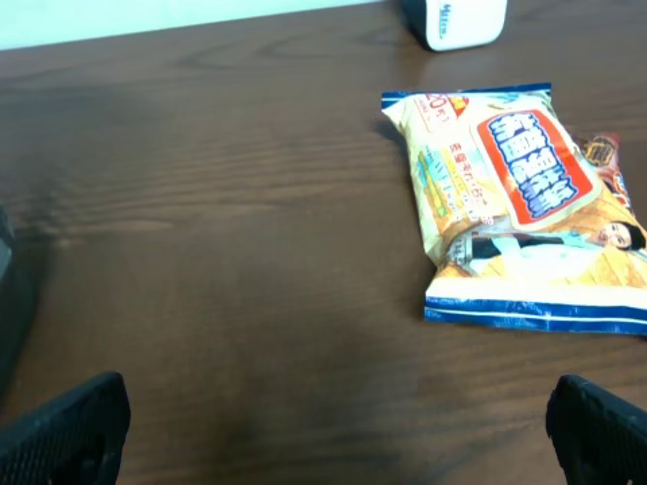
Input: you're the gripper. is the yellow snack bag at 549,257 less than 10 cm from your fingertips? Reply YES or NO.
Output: NO
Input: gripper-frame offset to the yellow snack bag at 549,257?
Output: 10.3 cm right, 2.6 cm down, 11.4 cm forward
